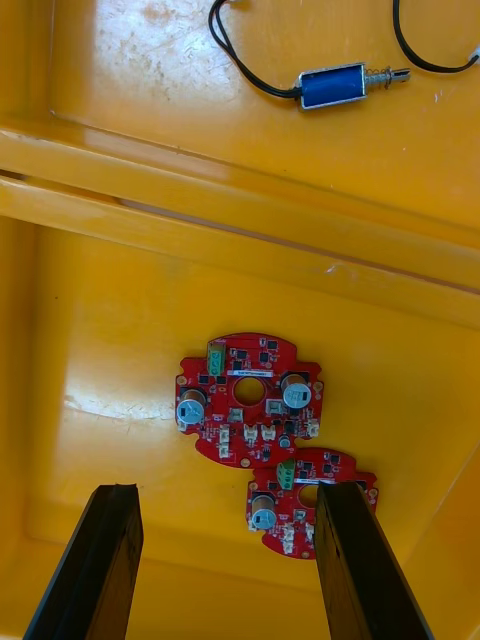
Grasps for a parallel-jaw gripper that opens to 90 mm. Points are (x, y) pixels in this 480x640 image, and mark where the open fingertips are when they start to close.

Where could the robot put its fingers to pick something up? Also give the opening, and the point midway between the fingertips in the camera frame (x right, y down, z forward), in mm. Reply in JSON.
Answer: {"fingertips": [[260, 469], [300, 357]], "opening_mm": 90, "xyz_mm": [32, 68, 252]}

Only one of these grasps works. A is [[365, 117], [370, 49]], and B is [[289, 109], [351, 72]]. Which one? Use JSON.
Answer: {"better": "A", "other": "too_narrow"}

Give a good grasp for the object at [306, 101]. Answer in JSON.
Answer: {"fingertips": [[322, 134], [326, 40]]}

